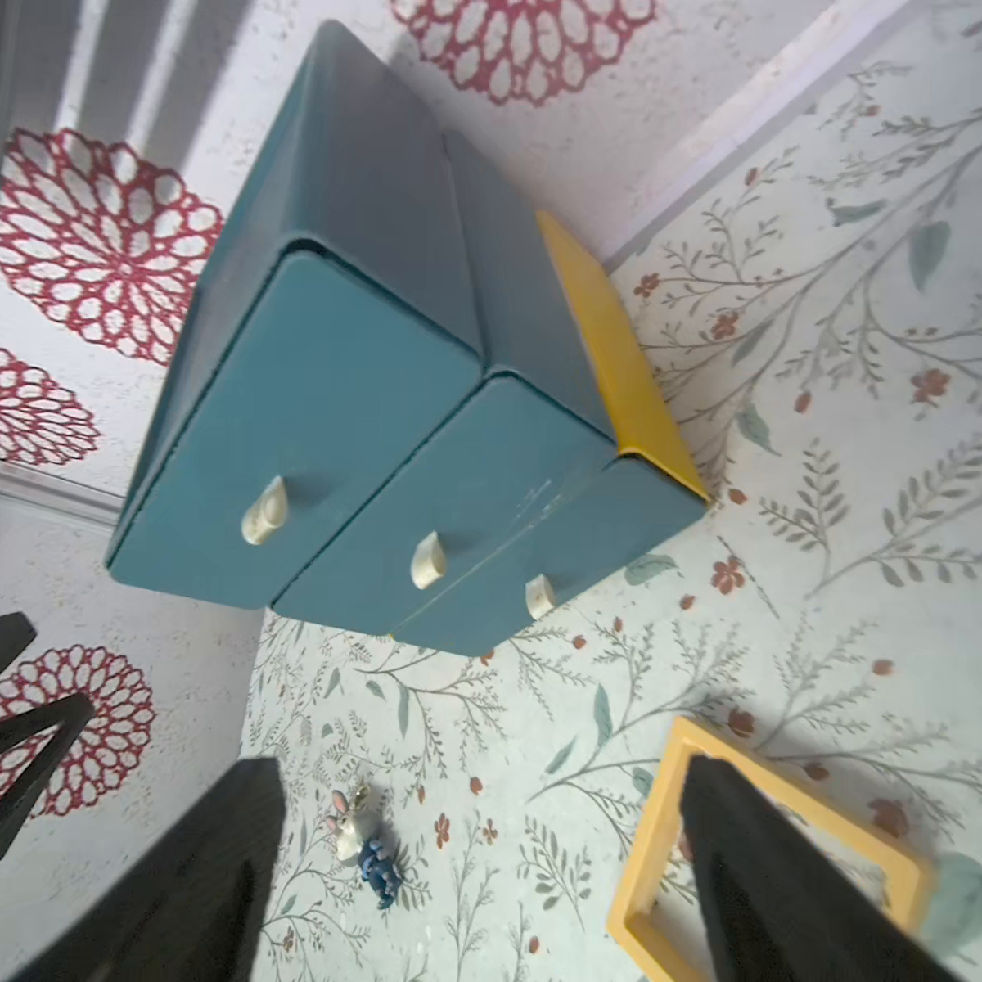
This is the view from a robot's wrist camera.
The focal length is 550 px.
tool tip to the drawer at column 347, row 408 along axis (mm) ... 125
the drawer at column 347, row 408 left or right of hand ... left
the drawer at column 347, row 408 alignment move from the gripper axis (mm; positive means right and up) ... (-50, 21)
